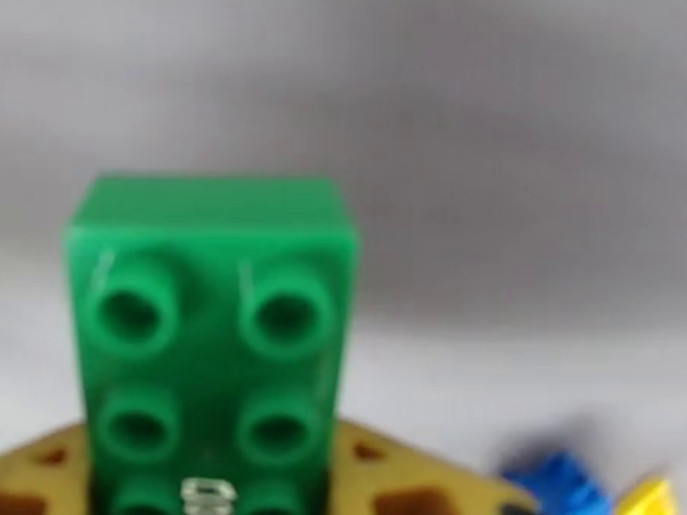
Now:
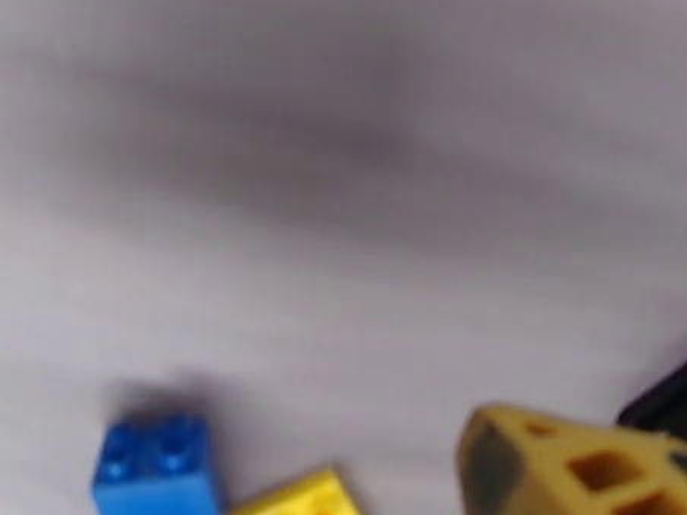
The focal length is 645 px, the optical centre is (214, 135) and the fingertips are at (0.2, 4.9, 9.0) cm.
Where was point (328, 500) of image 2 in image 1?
[664, 500]
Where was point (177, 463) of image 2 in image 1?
[584, 494]
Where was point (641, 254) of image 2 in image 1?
out of view
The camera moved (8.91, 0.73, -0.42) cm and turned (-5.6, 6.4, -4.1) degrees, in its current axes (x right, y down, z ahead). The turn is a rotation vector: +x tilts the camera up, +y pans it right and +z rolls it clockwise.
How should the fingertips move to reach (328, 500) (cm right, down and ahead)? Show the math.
Same point in image 1: (664, 500)
Lens distortion: too large to triangulate
Estimated depth ≈ 17.0 cm
Right of the camera ≈ 3.5 cm
Down from the camera ≈ 11.2 cm
From the fingertips = (right, down, depth) - fingertips = (3.5, 11.2, 17.0) - (0.2, 4.9, 9.0) = (3.3, 6.3, 8.0) cm
Between the fingers? no
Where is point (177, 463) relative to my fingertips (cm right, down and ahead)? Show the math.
Same point in image 1: (584, 494)
Lens distortion: too large to triangulate
Estimated depth ≈ 14.8 cm
Right of the camera ≈ -0.9 cm
Down from the camera ≈ 8.4 cm
From the fingertips = (right, down, depth) - fingertips = (-0.9, 8.4, 14.8) - (0.2, 4.9, 9.0) = (-1.1, 3.5, 5.8) cm
Between the fingers? no
